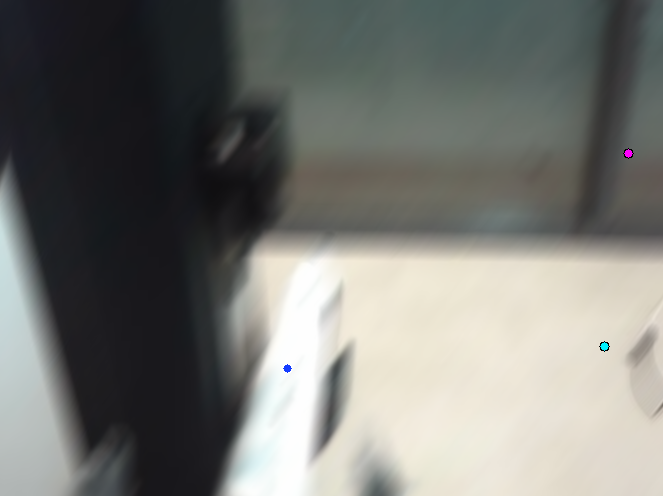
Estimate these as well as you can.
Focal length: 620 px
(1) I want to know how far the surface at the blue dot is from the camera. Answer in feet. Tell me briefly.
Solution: Maybe 0.4 ft.
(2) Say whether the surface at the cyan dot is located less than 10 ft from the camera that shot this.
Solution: yes
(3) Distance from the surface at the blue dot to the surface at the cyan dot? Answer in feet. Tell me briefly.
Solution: Around 5.0 ft, point to point.
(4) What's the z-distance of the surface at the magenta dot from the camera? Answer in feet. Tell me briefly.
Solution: Looks like 5.7 ft.
